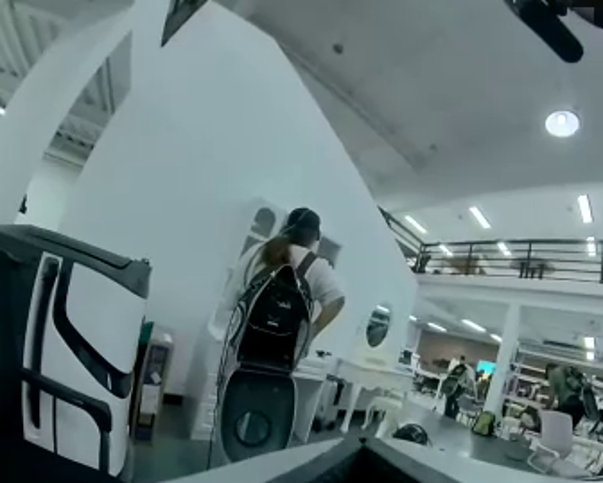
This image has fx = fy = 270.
The spot at pixel (487,191) sits 5.14m from the camera.
Measured from the camera, the spot at pixel (515,282) is 3.65m away.
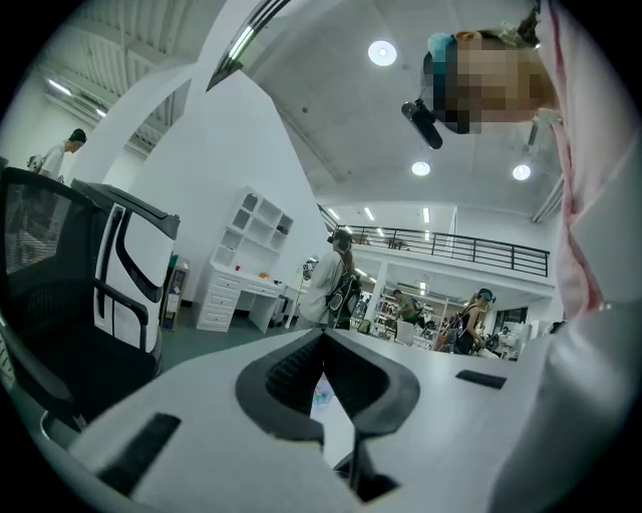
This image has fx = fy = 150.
The spot at pixel (332,125) sits 4.18m from the camera.
Measured from the camera, the spot at pixel (357,157) is 5.01m away.
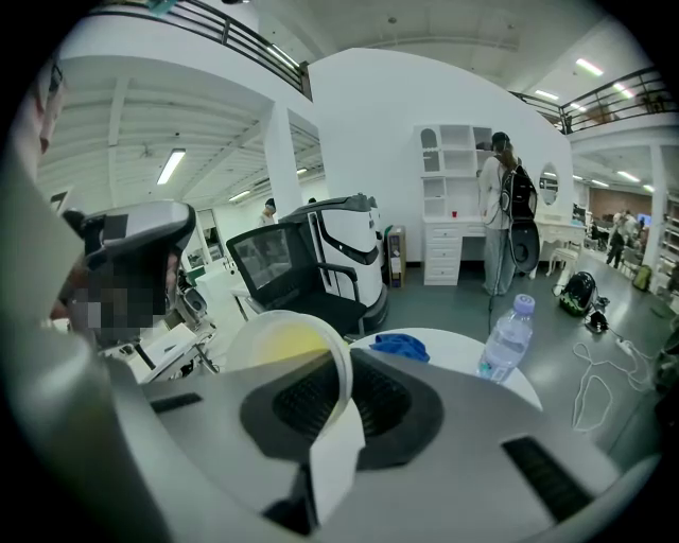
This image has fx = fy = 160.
The spot at pixel (241,176) sits 3.74m from the camera.
Measured from the camera, the spot at pixel (311,138) is 2.48m away.
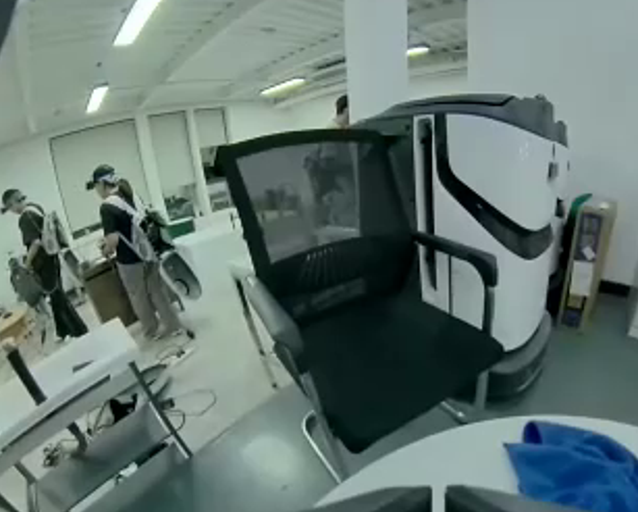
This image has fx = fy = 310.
The spot at pixel (580,421) sits 0.20m from the camera.
Measured from the camera, the spot at pixel (377,75) is 1.51m away.
